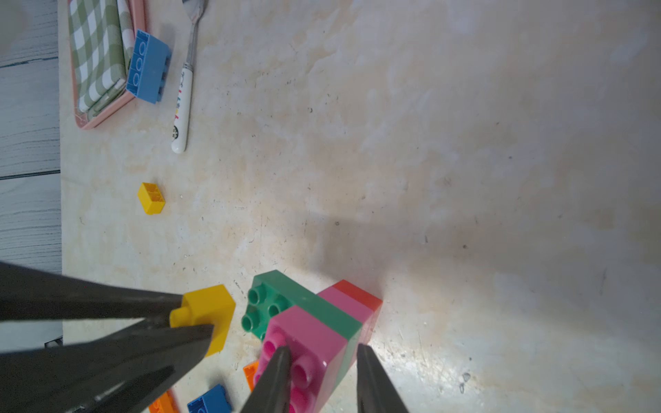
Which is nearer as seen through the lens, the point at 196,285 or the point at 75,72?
the point at 196,285

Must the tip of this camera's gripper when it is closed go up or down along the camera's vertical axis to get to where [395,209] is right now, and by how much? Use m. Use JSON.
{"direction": "up", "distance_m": 0.057}

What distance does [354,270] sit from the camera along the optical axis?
0.164 meters

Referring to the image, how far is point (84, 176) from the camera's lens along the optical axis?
40.2 centimetres

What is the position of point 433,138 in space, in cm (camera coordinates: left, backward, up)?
(-6.4, -13.8, 4.5)

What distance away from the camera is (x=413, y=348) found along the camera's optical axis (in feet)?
0.478

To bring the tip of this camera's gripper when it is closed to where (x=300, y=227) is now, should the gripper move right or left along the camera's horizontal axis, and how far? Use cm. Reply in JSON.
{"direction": "left", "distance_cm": 2.1}

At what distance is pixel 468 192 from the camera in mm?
130

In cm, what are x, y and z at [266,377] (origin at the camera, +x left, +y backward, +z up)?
(1.9, -7.5, -4.8)

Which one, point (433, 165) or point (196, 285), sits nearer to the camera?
point (433, 165)

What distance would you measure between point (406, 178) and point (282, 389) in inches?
4.81

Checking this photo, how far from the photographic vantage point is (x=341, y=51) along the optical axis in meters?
0.166

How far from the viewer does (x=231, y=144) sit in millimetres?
223

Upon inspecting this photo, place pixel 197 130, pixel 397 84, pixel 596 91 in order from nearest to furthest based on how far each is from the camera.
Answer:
pixel 596 91, pixel 397 84, pixel 197 130

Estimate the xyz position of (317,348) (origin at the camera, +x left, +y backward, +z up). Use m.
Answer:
(0.003, -0.087, -0.045)

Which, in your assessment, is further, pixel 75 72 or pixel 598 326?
pixel 75 72

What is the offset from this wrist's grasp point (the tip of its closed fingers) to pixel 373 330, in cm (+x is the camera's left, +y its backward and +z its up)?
(-3.2, -6.2, -1.9)

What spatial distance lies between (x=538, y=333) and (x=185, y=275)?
30.5cm

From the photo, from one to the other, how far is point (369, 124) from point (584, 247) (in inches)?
4.97

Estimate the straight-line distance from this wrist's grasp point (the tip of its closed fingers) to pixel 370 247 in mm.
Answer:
77

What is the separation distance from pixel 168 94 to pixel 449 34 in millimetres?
294

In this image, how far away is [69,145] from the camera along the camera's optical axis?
17.05 inches

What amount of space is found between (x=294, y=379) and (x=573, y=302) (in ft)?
0.436

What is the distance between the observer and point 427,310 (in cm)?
14.1

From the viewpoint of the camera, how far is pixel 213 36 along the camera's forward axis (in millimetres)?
232

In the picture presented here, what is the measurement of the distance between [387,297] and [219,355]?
7.44 inches

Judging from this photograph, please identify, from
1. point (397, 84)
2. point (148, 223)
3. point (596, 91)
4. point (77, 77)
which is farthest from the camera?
point (77, 77)
